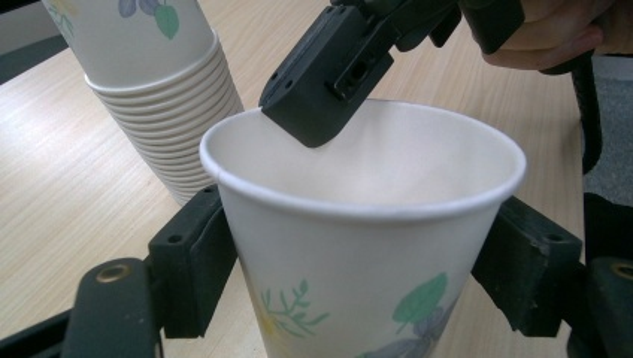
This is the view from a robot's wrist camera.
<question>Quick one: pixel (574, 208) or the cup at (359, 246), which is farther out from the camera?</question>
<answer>Pixel (574, 208) is further.</answer>
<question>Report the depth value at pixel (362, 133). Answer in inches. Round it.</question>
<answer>It's about 4 inches away.</answer>
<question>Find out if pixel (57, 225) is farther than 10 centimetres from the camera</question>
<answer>Yes.</answer>
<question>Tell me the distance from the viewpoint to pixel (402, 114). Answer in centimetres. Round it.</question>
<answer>About 10 centimetres.</answer>
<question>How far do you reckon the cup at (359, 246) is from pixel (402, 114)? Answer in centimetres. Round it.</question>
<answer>Estimated: 6 centimetres.</answer>
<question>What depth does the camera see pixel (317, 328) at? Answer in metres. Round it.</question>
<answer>The depth is 0.07 metres.</answer>
